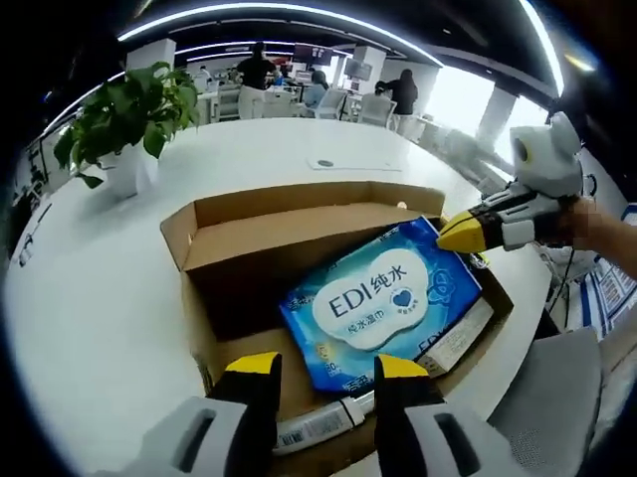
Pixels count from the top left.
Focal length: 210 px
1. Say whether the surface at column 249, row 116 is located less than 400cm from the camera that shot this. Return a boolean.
True
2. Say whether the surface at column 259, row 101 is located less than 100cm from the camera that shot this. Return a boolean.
False
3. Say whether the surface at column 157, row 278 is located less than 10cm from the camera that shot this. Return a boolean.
False
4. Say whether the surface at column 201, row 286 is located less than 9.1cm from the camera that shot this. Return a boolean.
False
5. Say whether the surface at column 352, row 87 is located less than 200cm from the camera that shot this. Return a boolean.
False
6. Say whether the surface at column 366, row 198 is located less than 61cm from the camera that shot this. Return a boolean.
True
